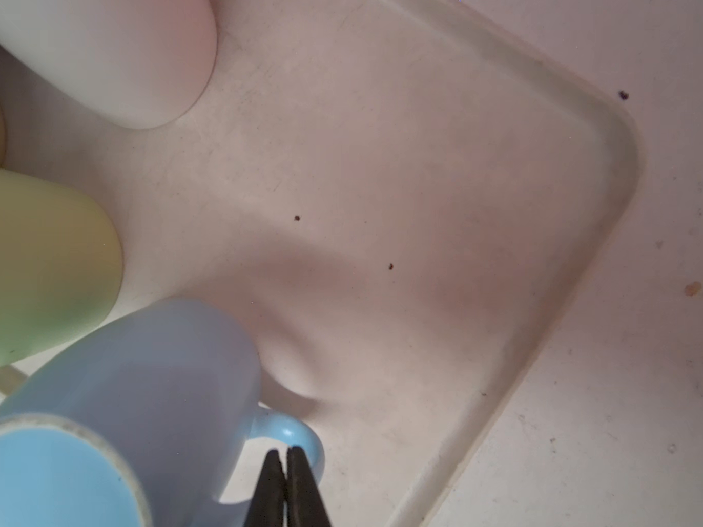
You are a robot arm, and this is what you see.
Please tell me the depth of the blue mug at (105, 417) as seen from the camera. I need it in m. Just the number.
0.076
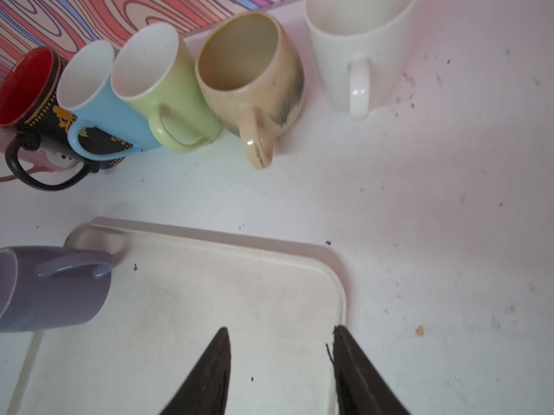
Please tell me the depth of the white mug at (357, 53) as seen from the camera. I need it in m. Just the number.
0.162
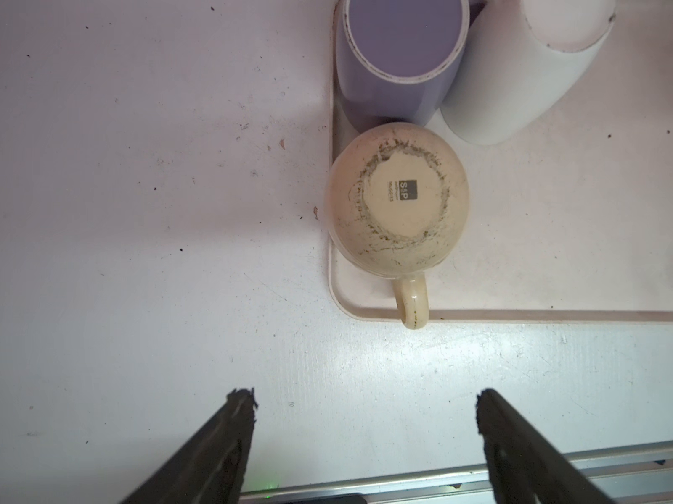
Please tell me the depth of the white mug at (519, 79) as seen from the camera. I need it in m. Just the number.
0.157
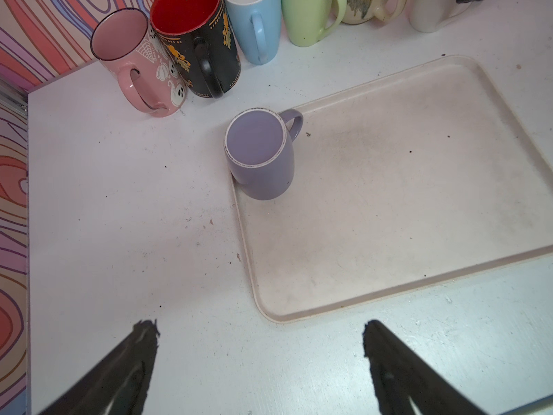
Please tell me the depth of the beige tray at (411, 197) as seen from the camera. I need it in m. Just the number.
0.314
